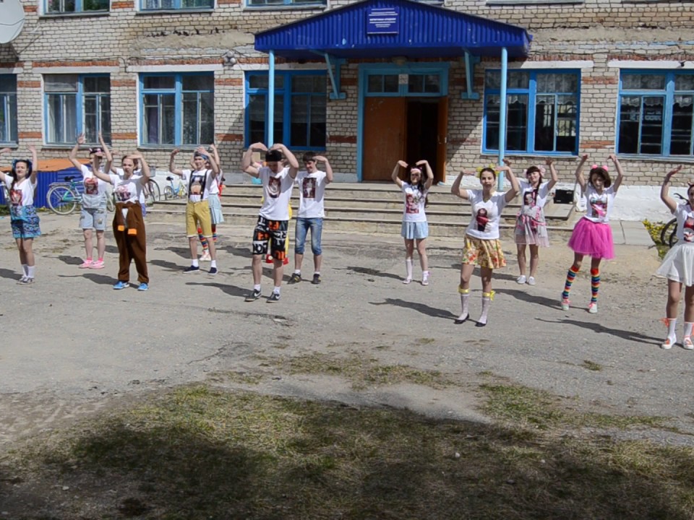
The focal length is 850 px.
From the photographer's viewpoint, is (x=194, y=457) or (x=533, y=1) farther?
(x=533, y=1)

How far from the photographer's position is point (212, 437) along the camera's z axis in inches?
228

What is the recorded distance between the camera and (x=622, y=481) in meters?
5.24

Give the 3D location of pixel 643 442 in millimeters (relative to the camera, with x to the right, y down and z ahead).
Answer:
(2057, 1266, 5915)

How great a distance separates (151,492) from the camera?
496cm

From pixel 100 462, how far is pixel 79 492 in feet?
1.36

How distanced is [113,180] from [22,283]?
1.88 meters

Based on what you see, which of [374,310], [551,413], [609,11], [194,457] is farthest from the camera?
[609,11]

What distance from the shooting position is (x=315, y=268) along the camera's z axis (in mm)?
11759

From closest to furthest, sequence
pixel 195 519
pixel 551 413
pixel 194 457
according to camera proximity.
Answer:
pixel 195 519 < pixel 194 457 < pixel 551 413

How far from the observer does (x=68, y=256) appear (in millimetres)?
13994

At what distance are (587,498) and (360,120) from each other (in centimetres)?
1601

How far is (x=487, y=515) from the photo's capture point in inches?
188

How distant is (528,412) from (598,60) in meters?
13.9

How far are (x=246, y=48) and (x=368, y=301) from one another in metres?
11.8

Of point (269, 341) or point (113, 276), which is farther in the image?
point (113, 276)

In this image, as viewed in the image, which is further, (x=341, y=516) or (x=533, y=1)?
(x=533, y=1)

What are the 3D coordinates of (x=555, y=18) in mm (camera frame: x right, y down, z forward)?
(4613, -5351, 18833)

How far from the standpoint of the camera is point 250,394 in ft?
22.3

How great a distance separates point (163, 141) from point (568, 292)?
1401 centimetres

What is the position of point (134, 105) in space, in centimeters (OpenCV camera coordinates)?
(-550, -400, 2184)

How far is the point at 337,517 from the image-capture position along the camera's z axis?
4723 millimetres

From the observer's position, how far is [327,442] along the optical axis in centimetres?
578
